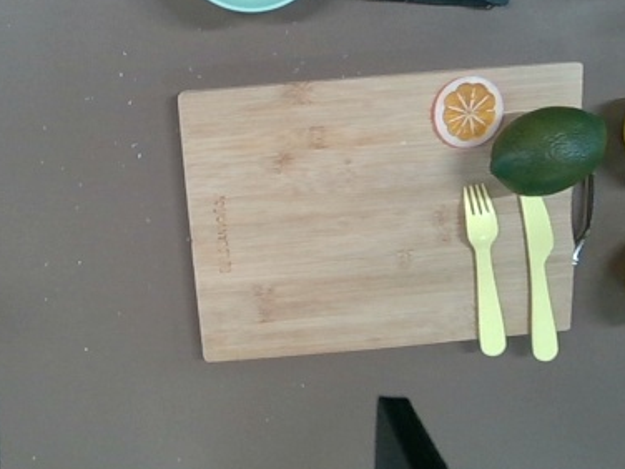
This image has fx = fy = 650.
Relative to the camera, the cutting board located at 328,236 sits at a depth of 55 centimeters.
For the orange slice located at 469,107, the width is 6 centimeters.
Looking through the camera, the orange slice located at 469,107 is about 52 centimeters away.
